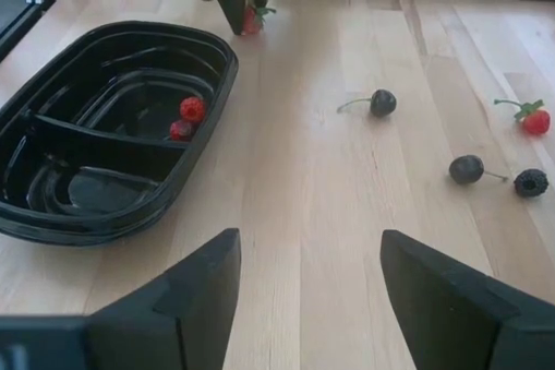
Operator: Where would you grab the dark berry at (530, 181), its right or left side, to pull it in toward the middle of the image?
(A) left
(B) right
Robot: A
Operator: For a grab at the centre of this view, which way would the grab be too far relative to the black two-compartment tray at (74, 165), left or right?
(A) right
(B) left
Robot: A
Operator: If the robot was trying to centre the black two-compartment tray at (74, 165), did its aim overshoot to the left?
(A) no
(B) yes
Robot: A
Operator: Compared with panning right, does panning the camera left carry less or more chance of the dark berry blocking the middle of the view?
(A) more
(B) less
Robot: B
